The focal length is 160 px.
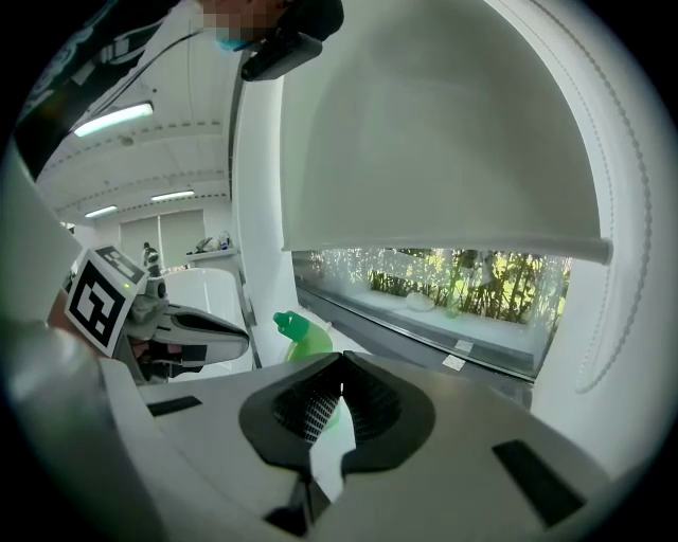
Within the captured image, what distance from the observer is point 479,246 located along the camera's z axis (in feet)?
0.40

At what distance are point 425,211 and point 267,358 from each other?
55.9 centimetres

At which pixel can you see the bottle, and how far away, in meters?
(301, 337), 0.194 meters

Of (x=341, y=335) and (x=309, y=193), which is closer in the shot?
(x=309, y=193)

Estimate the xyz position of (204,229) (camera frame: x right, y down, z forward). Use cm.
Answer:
(-421.2, -134.2, 404.2)

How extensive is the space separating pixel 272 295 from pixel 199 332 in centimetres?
62.9

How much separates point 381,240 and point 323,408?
0.21 metres

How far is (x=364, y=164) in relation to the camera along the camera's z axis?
8.97 inches

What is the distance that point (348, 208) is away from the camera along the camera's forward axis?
0.28 metres

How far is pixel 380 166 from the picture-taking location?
0.20m

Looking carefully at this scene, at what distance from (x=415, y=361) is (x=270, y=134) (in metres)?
1.02

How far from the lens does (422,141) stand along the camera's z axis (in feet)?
0.48

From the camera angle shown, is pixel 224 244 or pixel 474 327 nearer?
pixel 474 327

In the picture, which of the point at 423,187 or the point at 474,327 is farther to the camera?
the point at 474,327

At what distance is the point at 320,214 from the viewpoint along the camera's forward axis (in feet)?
1.21

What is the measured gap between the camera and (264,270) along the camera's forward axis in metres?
0.68

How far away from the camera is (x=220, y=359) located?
12.9 centimetres

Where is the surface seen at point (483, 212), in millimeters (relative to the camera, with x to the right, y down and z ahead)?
(135, -56, 115)
